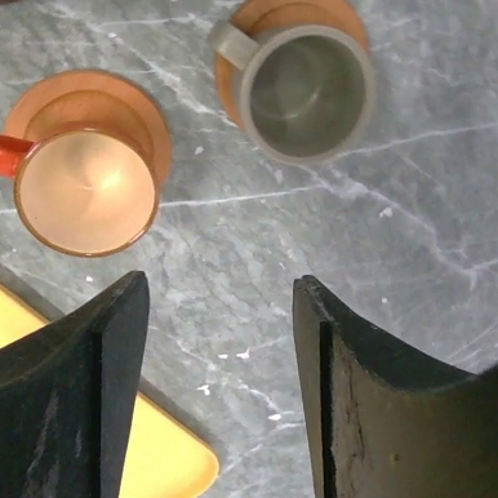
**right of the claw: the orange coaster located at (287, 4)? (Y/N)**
Y

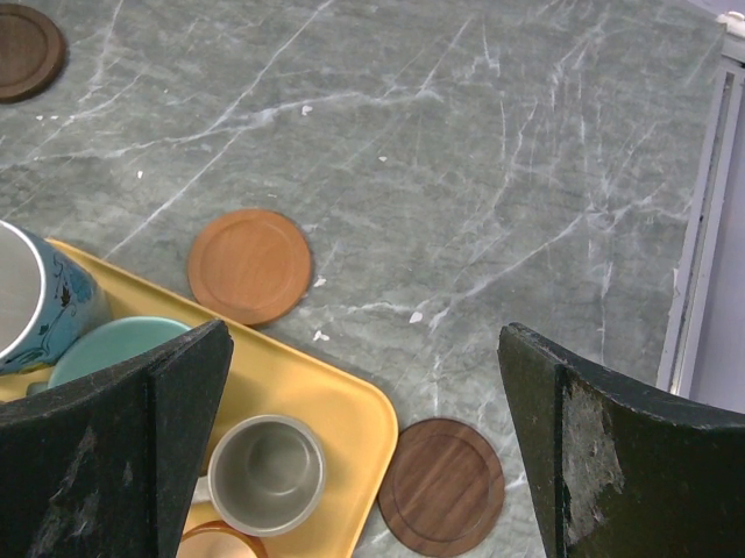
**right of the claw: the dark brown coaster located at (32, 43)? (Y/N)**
N

